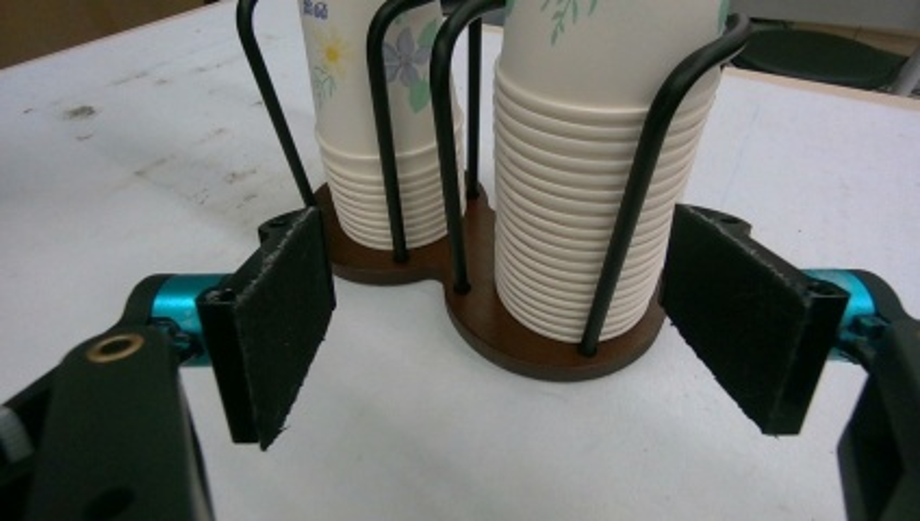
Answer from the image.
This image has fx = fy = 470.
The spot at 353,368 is 0 centimetres above the table.
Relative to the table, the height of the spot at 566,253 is 6 centimetres.
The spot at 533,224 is 7 centimetres above the table.
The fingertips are 9 centimetres off the table.
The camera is 18 centimetres above the table.
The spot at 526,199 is 8 centimetres above the table.
